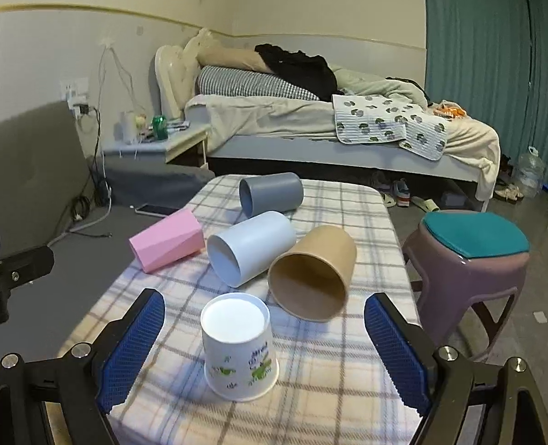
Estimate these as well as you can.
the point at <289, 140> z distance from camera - 1.50 m
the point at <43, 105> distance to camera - 0.67 m
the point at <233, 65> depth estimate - 1.68 m
